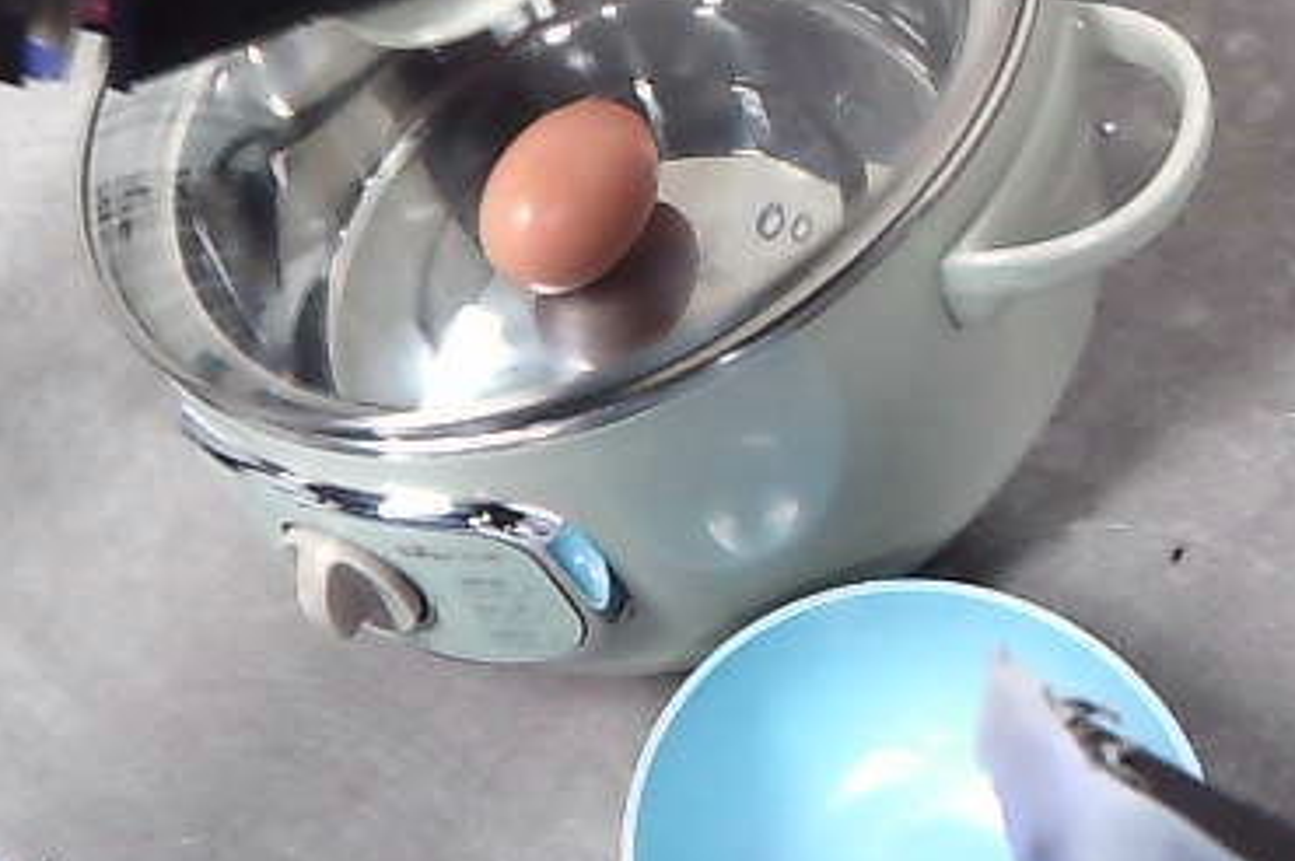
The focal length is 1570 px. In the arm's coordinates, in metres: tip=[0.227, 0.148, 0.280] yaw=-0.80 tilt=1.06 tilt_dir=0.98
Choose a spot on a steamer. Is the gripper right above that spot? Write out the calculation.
Steamer: at (855, 397)
Where the gripper would land: below the image
Offset right in the image ≈ 0.033 m
Offset up in the image ≈ 0.145 m
Image right, in the arm's axes = (cos(yaw), sin(yaw)) = (cos(-0.80), sin(-0.80)) = (0.697, -0.717)
Image up, in the arm's axes = (-sin(yaw), cos(yaw)) = (0.717, 0.697)
Move = offset right · image right + offset up · image up = 0.033 · (0.697, -0.717) + 0.145 · (0.717, 0.697) = (0.127, 0.077) m
Goal = tip + move = (0.227, 0.148) + (0.127, 0.077) = (0.354, 0.225) m
Length of the move = √(0.127² + 0.077²) = 0.149 m
Lined up (within 0.02 m)? 0.149 ≥ 0.02, so no
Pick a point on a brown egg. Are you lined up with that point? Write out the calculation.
Brown egg: at (568, 190)
Where the gripper would land: below the image
Offset right in the image ≈ -0.030 m
Offset up in the image ≈ 0.241 m
Image right, in the arm's axes = (cos(yaw), sin(yaw)) = (cos(-0.80), sin(-0.80)) = (0.697, -0.717)
Image up, in the arm's axes = (-sin(yaw), cos(yaw)) = (0.717, 0.697)
Move = offset right · image right + offset up · image up = -0.030 · (0.697, -0.717) + 0.241 · (0.717, 0.697) = (0.152, 0.189) m
Goal = tip + move = (0.227, 0.148) + (0.152, 0.189) = (0.379, 0.337) m
Length of the move = √(0.152² + 0.189²) = 0.243 m
Lined up (within 0.02 m)? 0.243 ≥ 0.02, so no
